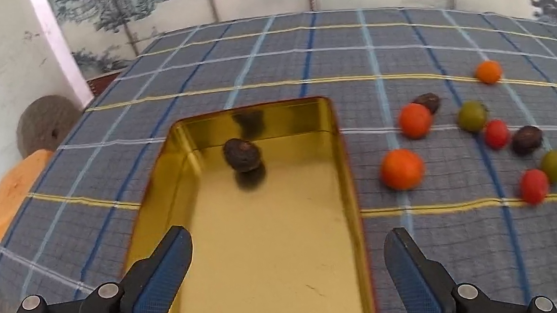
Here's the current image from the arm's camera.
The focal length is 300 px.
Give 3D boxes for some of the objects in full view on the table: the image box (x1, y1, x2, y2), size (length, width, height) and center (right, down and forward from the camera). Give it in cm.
1. orange fruit: [380, 149, 425, 190], [4.0, 2.9, 3.0], [11.1, 1.7, 24.6] cm

